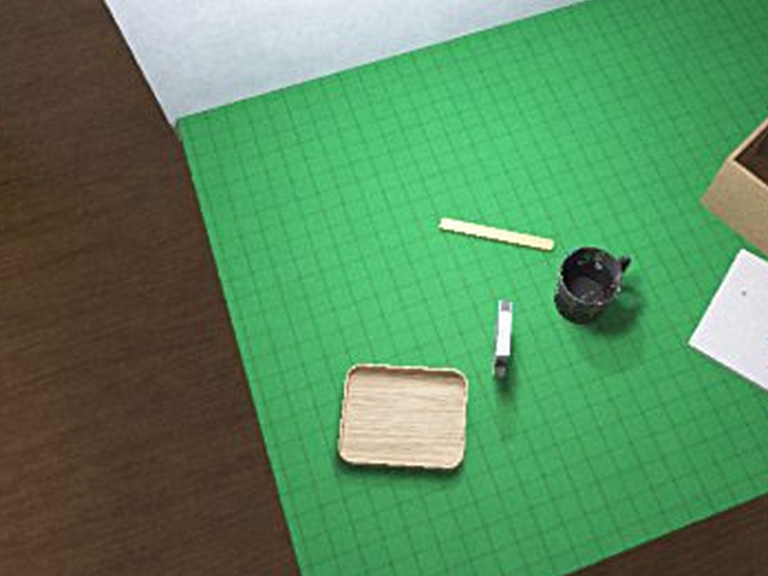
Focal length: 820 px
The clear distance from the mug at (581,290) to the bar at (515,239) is 4.3cm.
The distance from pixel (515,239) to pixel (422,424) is 28.5cm.
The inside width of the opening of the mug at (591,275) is 7.6cm.
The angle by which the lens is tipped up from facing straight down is 22°.
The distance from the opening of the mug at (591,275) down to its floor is 8.5cm.
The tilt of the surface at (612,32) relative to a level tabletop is 0°.
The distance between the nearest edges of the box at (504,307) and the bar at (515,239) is 12.1cm.
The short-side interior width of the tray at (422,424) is 11.9cm.
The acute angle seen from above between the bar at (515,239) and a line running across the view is 14°.
